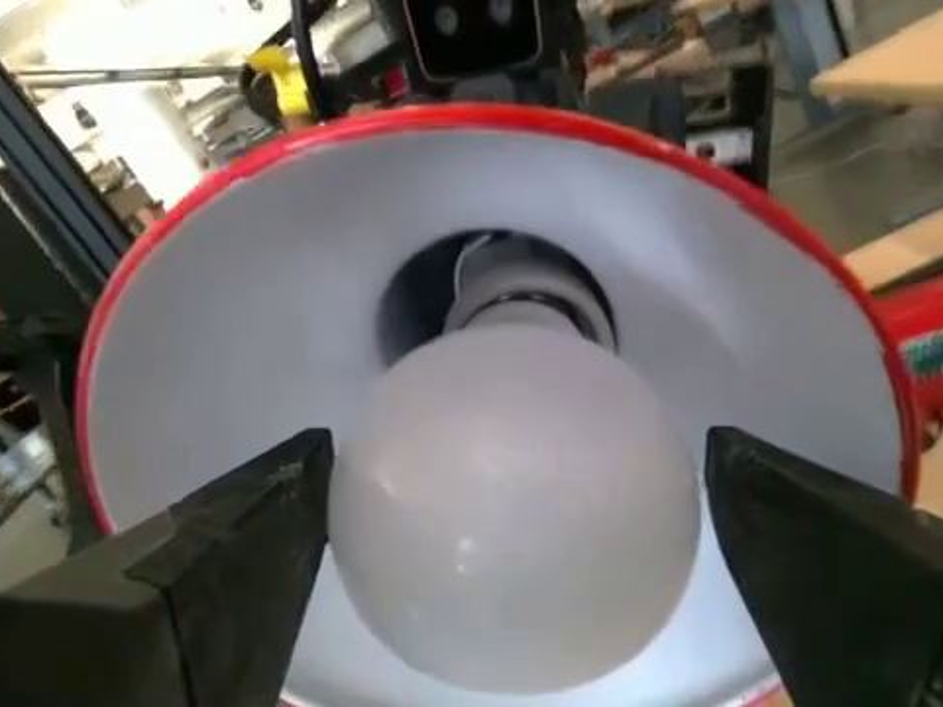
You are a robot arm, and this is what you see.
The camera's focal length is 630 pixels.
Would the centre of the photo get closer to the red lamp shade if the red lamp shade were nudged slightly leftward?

No.

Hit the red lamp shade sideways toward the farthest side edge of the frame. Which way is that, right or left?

Right.

